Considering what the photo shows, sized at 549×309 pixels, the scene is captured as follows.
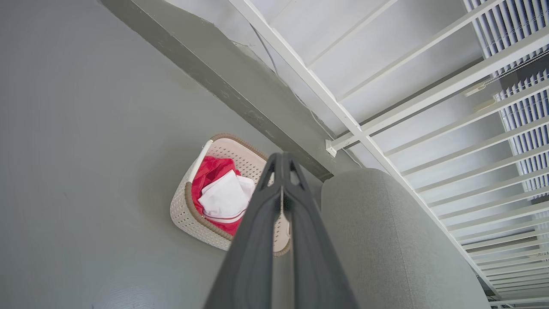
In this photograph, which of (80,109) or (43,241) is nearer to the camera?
(43,241)

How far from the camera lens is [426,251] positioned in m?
0.520

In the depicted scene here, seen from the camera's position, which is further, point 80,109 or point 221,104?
point 221,104

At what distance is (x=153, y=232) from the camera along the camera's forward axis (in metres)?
0.425

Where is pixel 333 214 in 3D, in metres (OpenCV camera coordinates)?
(0.186, 0.206, 0.643)

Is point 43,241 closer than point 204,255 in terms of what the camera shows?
Yes

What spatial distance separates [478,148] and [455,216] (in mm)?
589

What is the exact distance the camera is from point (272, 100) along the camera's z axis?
0.860 m

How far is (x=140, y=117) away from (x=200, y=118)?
170 mm

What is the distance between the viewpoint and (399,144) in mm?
1161

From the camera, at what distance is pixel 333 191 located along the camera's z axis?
704 millimetres

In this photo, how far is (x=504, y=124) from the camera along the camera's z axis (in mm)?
861

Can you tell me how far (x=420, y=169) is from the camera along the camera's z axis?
41.54 inches

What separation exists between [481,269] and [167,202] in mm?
2218

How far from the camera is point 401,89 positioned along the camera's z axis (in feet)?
3.293

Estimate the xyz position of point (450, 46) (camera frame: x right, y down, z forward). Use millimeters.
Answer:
(745, -427, 842)

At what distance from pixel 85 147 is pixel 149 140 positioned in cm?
12.5

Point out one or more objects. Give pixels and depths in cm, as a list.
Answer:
- basket (188, 218): 39.1 cm
